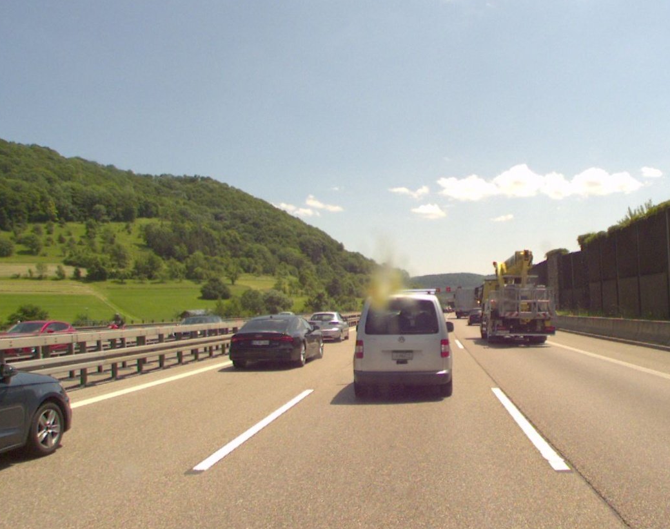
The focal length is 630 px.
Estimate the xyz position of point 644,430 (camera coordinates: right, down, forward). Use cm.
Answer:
(377, 199, 706)

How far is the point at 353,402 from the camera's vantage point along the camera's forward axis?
10276 millimetres

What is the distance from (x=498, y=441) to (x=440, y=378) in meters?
3.22

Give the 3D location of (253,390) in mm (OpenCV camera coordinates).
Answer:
(-1520, 2451, 12388)

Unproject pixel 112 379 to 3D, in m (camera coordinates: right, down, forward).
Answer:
(-5.19, 2.76, 15.58)

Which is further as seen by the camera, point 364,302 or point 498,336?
point 498,336

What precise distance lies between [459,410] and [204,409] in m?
4.07

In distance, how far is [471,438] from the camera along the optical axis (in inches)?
278

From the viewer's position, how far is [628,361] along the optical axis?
16007 millimetres

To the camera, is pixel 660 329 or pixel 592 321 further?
pixel 592 321

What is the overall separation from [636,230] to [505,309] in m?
10.4

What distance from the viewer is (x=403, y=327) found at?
10.5 meters

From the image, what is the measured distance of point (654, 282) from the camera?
2701 centimetres

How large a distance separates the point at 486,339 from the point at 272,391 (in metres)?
19.6

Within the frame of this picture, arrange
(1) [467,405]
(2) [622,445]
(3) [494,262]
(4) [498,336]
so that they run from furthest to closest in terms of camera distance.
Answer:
(3) [494,262] → (4) [498,336] → (1) [467,405] → (2) [622,445]

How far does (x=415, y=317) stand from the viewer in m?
10.3

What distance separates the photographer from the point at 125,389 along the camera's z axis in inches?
517

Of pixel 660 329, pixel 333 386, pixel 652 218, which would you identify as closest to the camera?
pixel 333 386

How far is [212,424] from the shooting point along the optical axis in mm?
8748

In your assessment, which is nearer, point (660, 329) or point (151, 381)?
point (151, 381)

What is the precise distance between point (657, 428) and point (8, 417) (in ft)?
23.6

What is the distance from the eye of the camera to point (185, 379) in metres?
14.8

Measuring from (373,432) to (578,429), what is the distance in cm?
255
